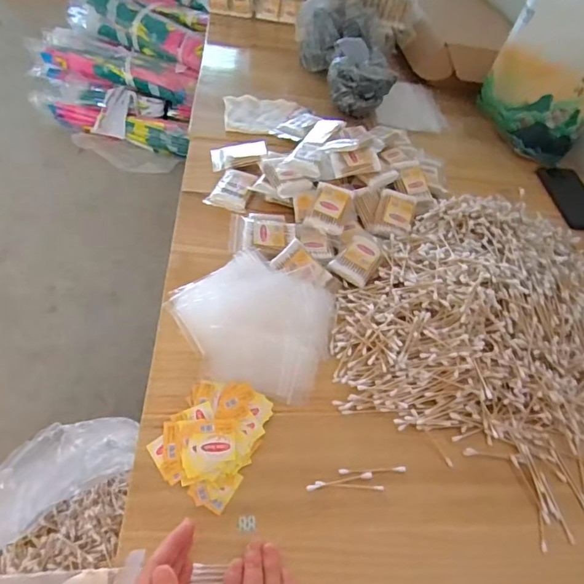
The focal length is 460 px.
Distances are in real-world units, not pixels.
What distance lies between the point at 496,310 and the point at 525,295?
0.164 feet

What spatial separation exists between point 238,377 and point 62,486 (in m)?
0.447

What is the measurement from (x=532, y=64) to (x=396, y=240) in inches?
16.32

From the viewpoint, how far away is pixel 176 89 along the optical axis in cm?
145.9

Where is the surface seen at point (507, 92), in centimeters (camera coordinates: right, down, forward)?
(37.4, -34.7, 79.7)

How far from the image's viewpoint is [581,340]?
55.1 centimetres

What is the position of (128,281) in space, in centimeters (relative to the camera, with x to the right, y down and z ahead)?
(-42.2, -2.6, 118.2)

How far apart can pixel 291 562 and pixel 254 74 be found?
3.497ft

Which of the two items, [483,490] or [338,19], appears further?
[338,19]

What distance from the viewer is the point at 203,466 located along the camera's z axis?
447 millimetres

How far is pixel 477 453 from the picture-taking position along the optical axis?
0.483 metres

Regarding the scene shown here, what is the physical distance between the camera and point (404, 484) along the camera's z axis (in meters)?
0.465

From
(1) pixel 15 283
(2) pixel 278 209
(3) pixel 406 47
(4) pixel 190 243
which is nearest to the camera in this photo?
(4) pixel 190 243

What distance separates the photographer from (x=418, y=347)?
1.758 ft

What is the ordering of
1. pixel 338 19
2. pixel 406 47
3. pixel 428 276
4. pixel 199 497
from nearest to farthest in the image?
pixel 199 497 → pixel 428 276 → pixel 338 19 → pixel 406 47

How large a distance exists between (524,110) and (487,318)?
459mm

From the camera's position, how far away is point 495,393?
1.683 feet

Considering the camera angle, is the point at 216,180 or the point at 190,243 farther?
the point at 216,180

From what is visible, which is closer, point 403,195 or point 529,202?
point 403,195

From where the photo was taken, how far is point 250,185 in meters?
0.688

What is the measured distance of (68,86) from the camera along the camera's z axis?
1.482m

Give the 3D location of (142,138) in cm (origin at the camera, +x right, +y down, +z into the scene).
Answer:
(-48.3, -49.5, 147.9)

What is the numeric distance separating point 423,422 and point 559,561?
0.554ft
